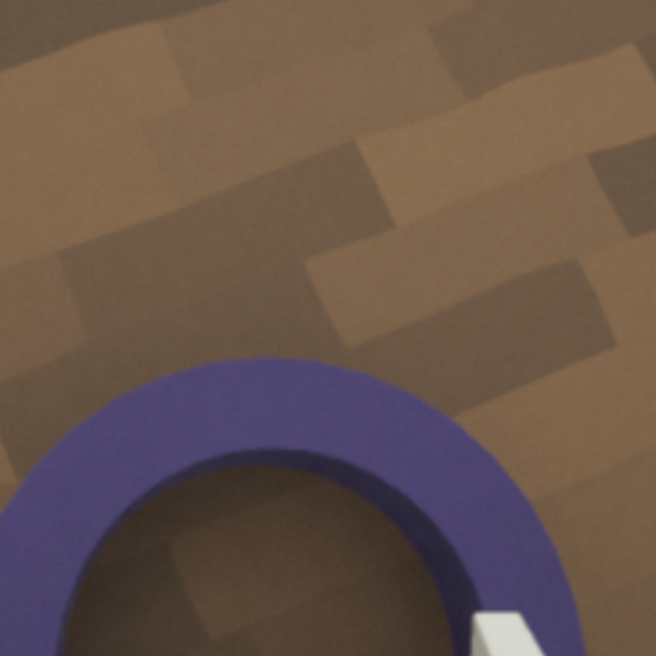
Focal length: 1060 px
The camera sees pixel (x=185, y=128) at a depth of 23.1 centimeters.
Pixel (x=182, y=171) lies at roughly 22.8 centimeters from the camera.
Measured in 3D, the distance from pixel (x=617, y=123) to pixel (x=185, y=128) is 10.0 centimeters.
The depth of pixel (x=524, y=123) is 24.6 centimeters.
